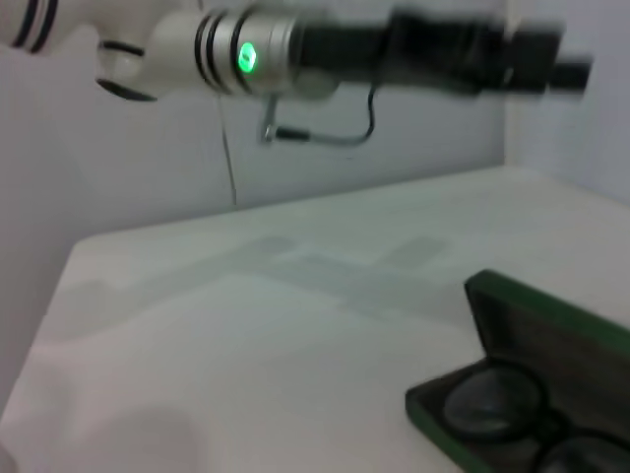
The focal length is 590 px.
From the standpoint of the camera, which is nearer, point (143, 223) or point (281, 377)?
point (281, 377)

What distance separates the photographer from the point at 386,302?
0.45 metres

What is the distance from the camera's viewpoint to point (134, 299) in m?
0.51

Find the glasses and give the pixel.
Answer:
[507,404]

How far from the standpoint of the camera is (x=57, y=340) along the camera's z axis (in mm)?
461

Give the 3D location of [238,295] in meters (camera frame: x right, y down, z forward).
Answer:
(-0.068, 0.047, 0.490)

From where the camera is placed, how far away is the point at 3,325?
687 millimetres

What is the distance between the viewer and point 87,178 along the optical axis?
0.66 metres

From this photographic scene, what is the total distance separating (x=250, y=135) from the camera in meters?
0.68

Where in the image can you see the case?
(536, 310)

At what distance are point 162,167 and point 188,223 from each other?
6.9 centimetres

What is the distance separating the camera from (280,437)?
336 millimetres

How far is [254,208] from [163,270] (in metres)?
0.18

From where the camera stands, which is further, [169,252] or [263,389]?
[169,252]

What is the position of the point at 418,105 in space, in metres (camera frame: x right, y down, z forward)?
(0.116, -0.158, 0.715)

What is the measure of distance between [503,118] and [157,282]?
0.47m

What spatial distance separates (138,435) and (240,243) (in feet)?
0.90

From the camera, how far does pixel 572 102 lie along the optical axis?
25.11 inches
